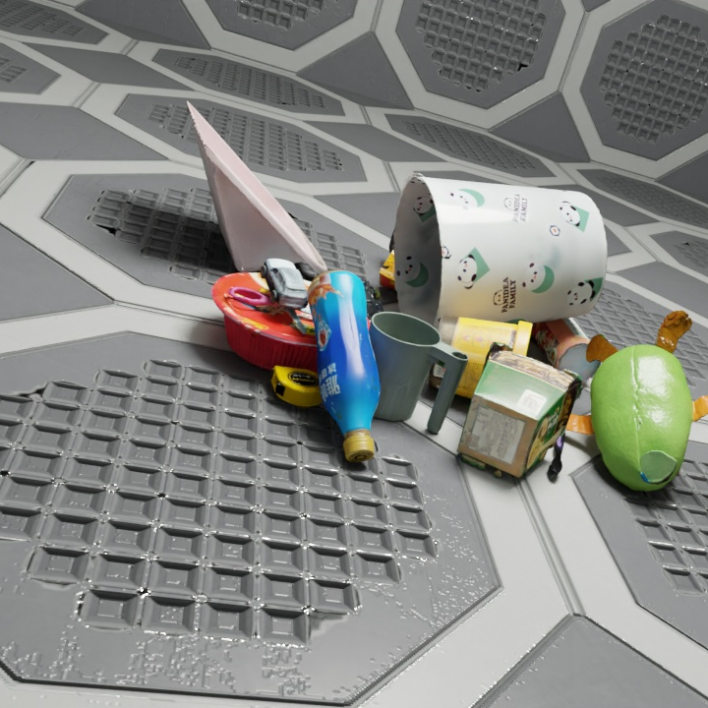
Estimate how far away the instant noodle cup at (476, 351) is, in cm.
114.2
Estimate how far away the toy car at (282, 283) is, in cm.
105.5
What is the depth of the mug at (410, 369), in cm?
104.3
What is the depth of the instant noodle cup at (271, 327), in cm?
109.6
